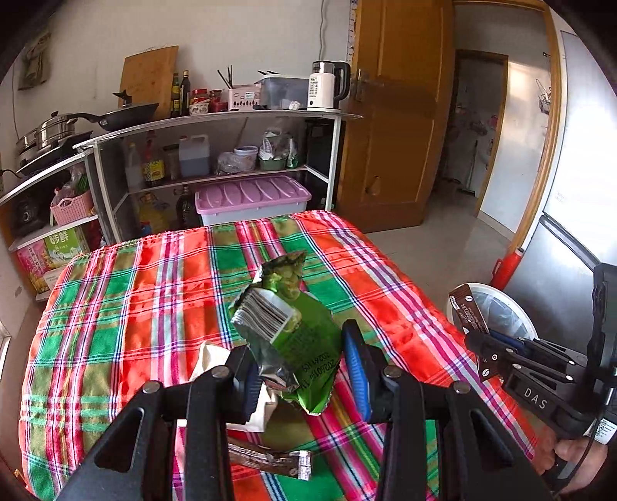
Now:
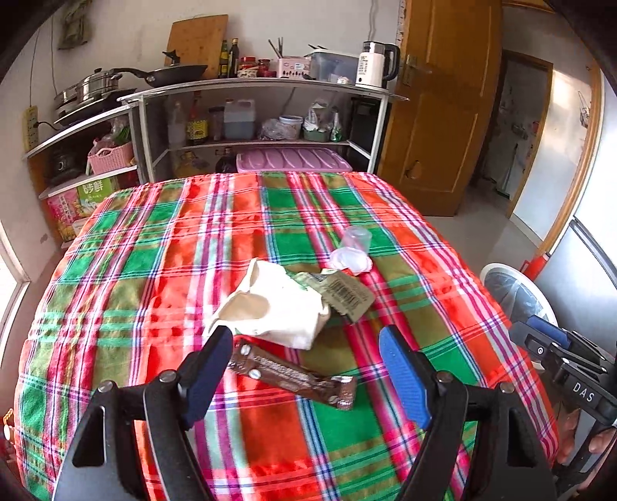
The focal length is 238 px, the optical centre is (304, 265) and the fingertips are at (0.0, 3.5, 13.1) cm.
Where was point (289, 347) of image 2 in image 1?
[247, 431]
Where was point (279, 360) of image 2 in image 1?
[239, 442]
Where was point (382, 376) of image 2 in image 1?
[340, 444]
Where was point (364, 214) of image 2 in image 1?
[318, 263]
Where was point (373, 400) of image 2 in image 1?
[332, 467]
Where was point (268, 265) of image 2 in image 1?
[217, 348]
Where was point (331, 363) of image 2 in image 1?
[288, 439]
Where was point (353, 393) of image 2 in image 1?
[312, 463]
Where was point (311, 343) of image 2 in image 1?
[263, 427]
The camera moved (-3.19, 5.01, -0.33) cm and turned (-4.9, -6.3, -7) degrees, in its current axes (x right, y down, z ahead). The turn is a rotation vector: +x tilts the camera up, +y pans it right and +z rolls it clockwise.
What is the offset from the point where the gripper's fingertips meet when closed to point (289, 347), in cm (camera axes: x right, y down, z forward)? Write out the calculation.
Same point in image 1: (247, 431)
Lens distortion: too large to triangulate
Estimated depth ≈ 18.0 cm
Right of the camera ≈ -1.2 cm
Down from the camera ≈ 6.5 cm
Offset = (right, down, depth) − fingertips = (-1.2, 6.5, 18.0) − (0.0, 3.5, 13.1) = (-1.2, 3.0, 4.9) cm
Between the fingers? no
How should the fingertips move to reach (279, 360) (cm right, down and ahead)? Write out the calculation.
Same point in image 1: (239, 442)
Lens distortion: too large to triangulate
Estimated depth ≈ 16.1 cm
Right of the camera ≈ -1.8 cm
Down from the camera ≈ 6.8 cm
Offset = (right, down, depth) − fingertips = (-1.8, 6.8, 16.1) − (0.0, 3.5, 13.1) = (-1.8, 3.3, 3.0) cm
Between the fingers? no
